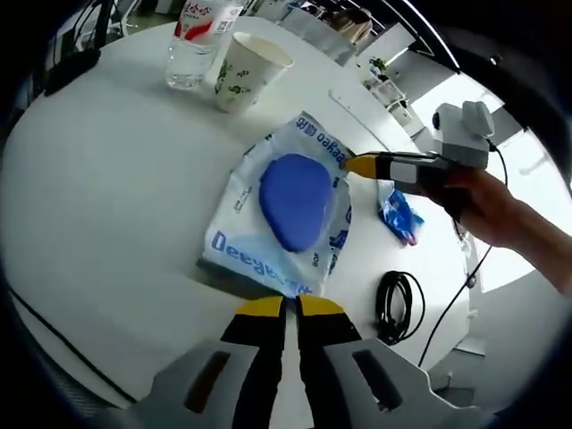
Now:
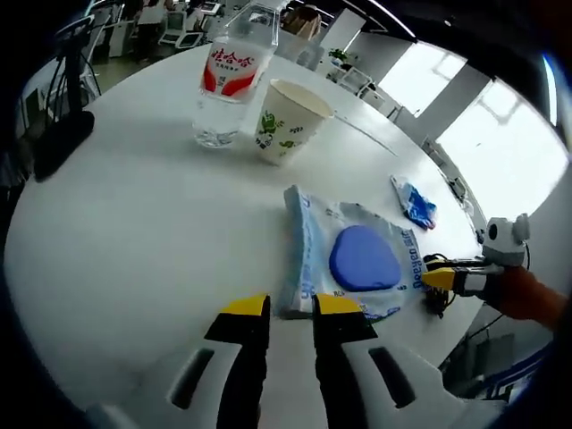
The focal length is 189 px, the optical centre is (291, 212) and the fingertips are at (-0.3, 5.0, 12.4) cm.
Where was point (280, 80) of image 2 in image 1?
[251, 36]
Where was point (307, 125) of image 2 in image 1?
[256, 71]
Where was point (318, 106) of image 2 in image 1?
[273, 54]
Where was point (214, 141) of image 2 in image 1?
[179, 83]
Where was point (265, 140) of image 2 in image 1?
[218, 85]
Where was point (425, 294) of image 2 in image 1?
[374, 315]
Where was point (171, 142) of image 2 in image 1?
[149, 82]
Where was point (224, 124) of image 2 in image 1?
[186, 67]
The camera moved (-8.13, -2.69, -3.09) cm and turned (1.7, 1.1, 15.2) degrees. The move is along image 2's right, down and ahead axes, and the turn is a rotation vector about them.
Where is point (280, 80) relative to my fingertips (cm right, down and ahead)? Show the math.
Same point in image 1: (251, 36)
Lens distortion: too large to triangulate
Depth ≈ 16.7 cm
Right of the camera ≈ -1.2 cm
Down from the camera ≈ -14.2 cm
From the fingertips = (right, down, depth) - fingertips = (-1.2, -14.2, 16.7) - (-0.3, 5.0, 12.4) = (-0.9, -19.2, 4.3) cm
Is that point where the fingertips would close? no
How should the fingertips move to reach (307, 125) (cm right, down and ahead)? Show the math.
Same point in image 1: (256, 71)
Lens distortion: too large to triangulate
Depth ≈ 16.2 cm
Right of the camera ≈ 1.4 cm
Down from the camera ≈ -8.1 cm
From the fingertips = (right, down, depth) - fingertips = (1.4, -8.1, 16.2) - (-0.3, 5.0, 12.4) = (1.7, -13.1, 3.8) cm
Is that point where the fingertips would close? no
